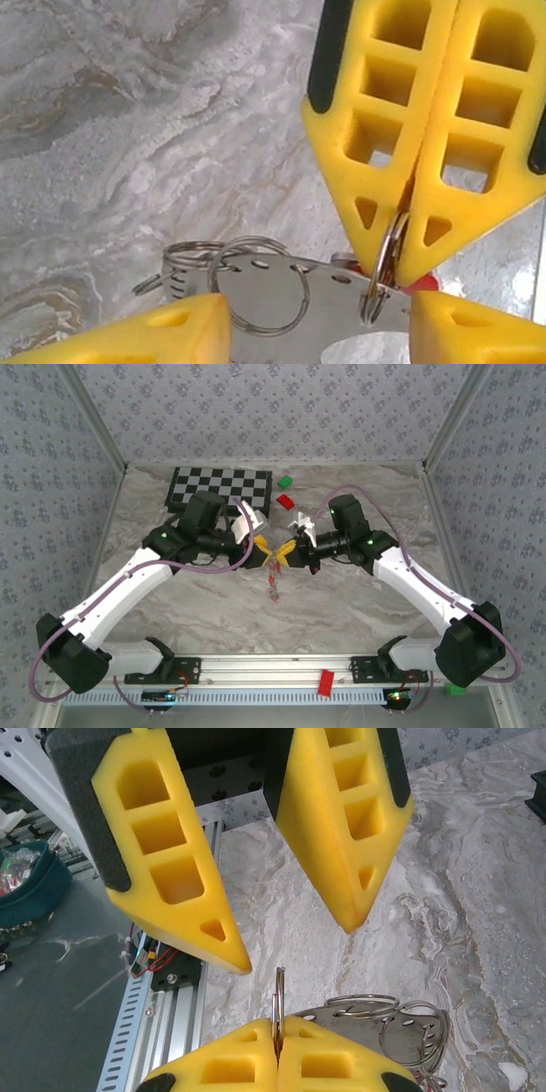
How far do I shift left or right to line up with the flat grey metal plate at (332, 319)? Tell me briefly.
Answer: Approximately 3 mm right.
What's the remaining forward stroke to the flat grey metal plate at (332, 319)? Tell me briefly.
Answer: Estimated 25 mm.
